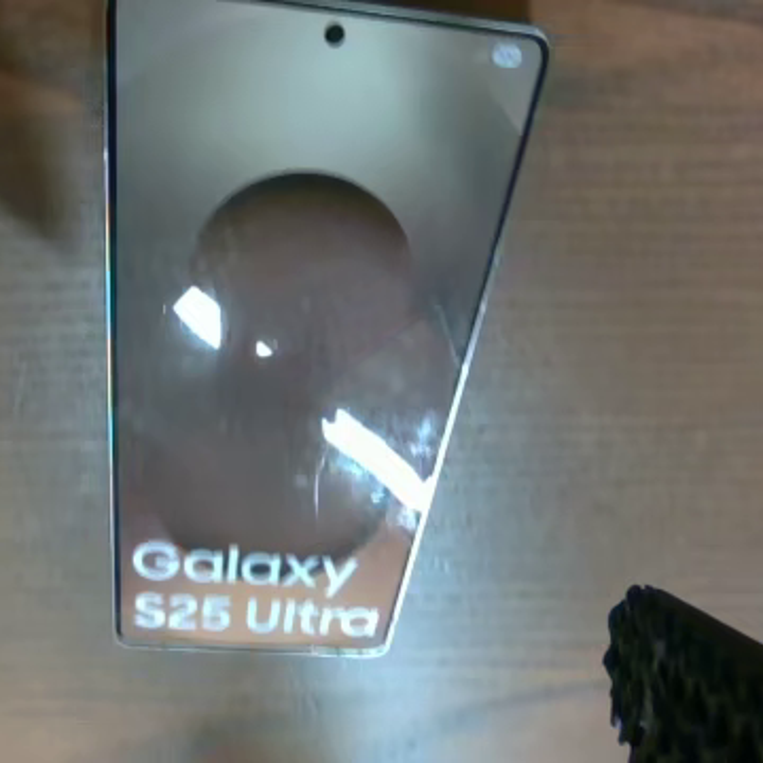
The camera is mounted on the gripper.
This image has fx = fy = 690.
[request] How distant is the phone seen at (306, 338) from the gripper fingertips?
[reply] The phone seen at (306, 338) is located 6.6 centimeters from the end effector's fingertips.
